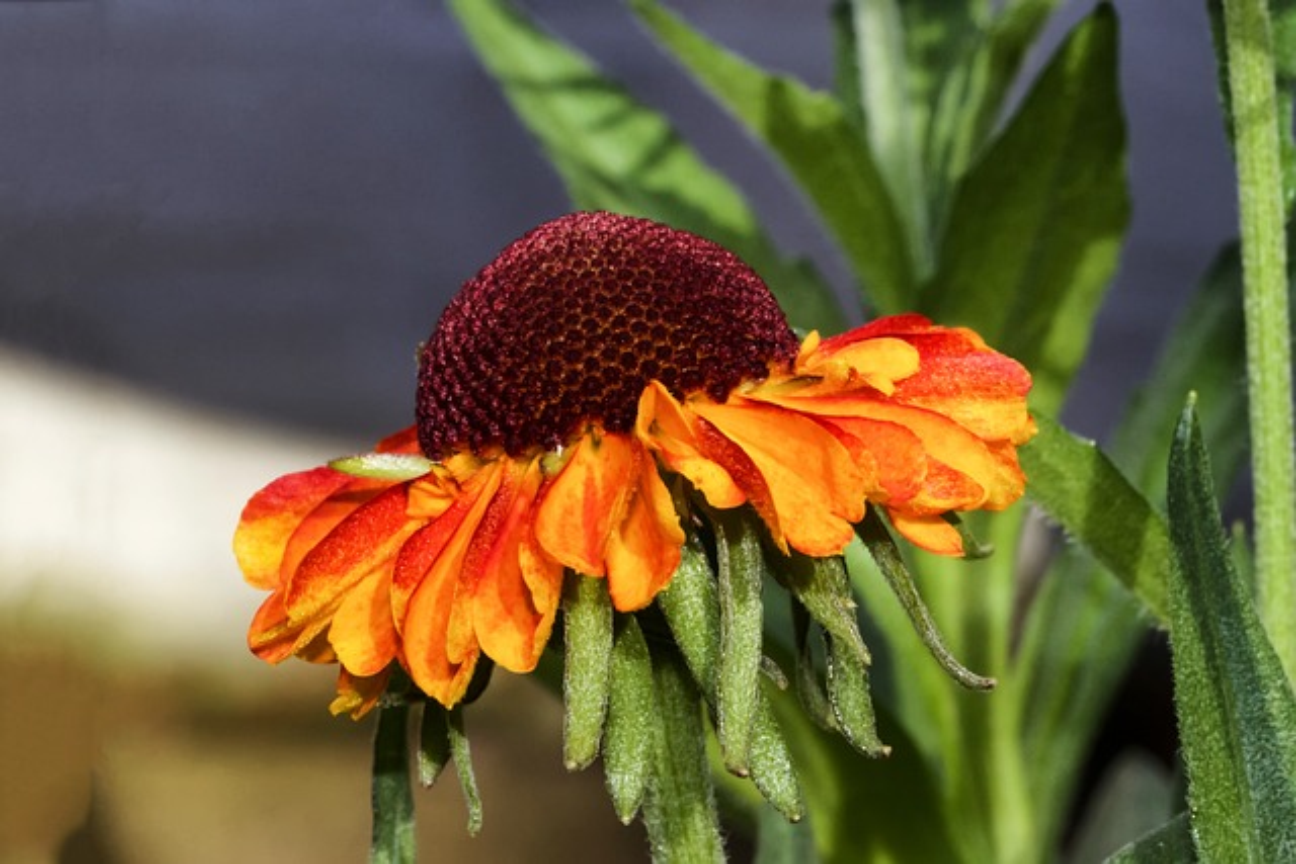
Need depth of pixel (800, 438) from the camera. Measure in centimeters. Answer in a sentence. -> The scene depth at pixel (800, 438) is 12.6 cm.
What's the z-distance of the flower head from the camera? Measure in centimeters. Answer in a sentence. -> Looking through the camera, the flower head is about 13.1 cm away.
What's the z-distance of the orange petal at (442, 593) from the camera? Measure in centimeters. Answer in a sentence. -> Looking through the camera, the orange petal at (442, 593) is about 12.7 cm away.
